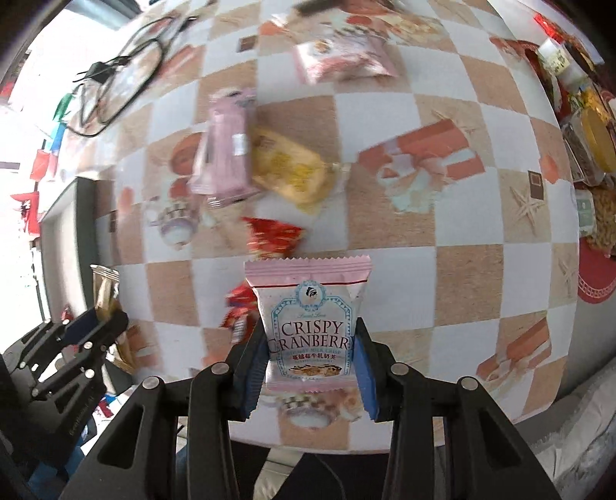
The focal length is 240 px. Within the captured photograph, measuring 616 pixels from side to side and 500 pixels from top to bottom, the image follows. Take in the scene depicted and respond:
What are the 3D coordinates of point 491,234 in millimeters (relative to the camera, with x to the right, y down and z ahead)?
(153, -24, 159)

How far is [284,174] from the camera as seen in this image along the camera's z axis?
0.545ft

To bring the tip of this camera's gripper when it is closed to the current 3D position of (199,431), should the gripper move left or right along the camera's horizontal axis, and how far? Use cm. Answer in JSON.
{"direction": "left", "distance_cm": 3.1}

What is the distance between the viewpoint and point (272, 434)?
0.670ft

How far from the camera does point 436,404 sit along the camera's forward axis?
2.48 inches

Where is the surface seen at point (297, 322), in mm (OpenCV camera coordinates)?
(-6, 27, 107)

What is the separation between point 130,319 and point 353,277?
0.278 metres

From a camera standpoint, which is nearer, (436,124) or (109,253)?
(436,124)

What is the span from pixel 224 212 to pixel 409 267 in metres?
0.160

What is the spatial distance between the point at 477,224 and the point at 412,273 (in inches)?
2.83

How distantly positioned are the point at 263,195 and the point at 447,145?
161mm

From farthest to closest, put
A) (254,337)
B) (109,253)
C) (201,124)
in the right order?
(109,253) > (201,124) > (254,337)

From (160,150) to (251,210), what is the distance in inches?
5.40

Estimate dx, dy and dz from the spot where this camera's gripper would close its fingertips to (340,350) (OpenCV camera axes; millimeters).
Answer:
(13, 6, -20)

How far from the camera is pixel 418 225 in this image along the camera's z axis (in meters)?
0.169

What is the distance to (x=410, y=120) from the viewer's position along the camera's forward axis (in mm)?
160

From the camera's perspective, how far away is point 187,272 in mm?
205

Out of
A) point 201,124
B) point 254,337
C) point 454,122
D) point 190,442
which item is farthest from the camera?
point 201,124

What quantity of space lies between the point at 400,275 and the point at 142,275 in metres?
0.260

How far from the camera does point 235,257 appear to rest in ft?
0.640

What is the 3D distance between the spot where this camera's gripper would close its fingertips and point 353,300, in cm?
3.5

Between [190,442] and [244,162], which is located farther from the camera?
[244,162]

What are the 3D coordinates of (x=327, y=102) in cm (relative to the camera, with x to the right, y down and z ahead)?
(1.4, -13.6, 16.8)

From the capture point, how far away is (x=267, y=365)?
0.348 ft

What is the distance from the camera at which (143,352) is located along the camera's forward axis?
0.752 ft

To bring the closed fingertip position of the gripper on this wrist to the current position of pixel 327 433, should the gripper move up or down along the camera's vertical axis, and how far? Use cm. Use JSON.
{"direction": "down", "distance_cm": 13.6}
